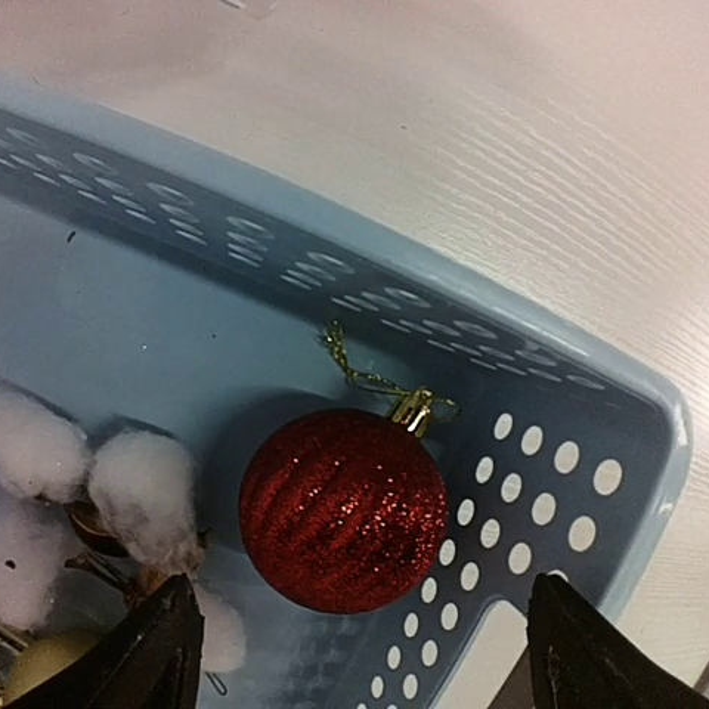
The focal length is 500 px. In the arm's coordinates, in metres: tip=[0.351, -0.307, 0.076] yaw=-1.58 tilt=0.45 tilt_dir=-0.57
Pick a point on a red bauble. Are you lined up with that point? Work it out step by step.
Red bauble: pixel (344, 508)
Spot straight below the gripper: (342, 554)
Error right in the image: about 0.001 m
Error up in the image: about 0.012 m
Image right, in the arm's axes = (cos(yaw), sin(yaw)) = (cos(-1.58), sin(-1.58)) = (-0.009, -1.000)
Image up, in the arm's axes = (-sin(yaw), cos(yaw)) = (1.000, -0.009)
Move = error right * image right + error up * image up = 0.001 * (-0.009, -1.000) + 0.012 * (1.000, -0.009) = (0.012, -0.001) m
Goal = tip + move = (0.351, -0.307) + (0.012, -0.001) = (0.363, -0.308) m
Length of the move = sqrt(0.012^2 + (-0.001)^2) = 0.012 m
Lined up (within 0.02 m)? 0.012 < 0.02, so yes
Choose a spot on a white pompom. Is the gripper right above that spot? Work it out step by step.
White pompom: pixel (39, 454)
Spot straight below the gripper: (342, 554)
Error right in the image: about -0.081 m
Error up in the image: about 0.021 m
Image right, in the arm's axes = (cos(yaw), sin(yaw)) = (cos(-1.58), sin(-1.58)) = (-0.009, -1.000)
Image up, in the arm's axes = (-sin(yaw), cos(yaw)) = (1.000, -0.009)
Move = error right * image right + error up * image up = -0.081 * (-0.009, -1.000) + 0.021 * (1.000, -0.009) = (0.022, 0.081) m
Goal = tip + move = (0.351, -0.307) + (0.022, 0.081) = (0.373, -0.226) m
Length of the move = sqrt(0.022^2 + 0.081^2) = 0.084 m
Lined up (within 0.02 m)? 0.084 >= 0.02, so no
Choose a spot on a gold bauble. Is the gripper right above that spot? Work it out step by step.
Gold bauble: pixel (49, 656)
Spot straight below the gripper: (342, 554)
Error right in the image: about -0.093 m
Error up in the image: about -0.047 m
Image right, in the arm's axes = (cos(yaw), sin(yaw)) = (cos(-1.58), sin(-1.58)) = (-0.009, -1.000)
Image up, in the arm's axes = (-sin(yaw), cos(yaw)) = (1.000, -0.009)
Move = error right * image right + error up * image up = -0.093 * (-0.009, -1.000) + (-0.047) * (1.000, -0.009) = (-0.046, 0.093) m
Goal = tip + move = (0.351, -0.307) + (-0.046, 0.093) = (0.305, -0.214) m
Length of the move = sqrt((-0.046)^2 + 0.093^2) = 0.104 m
Lined up (within 0.02 m)? 0.104 >= 0.02, so no
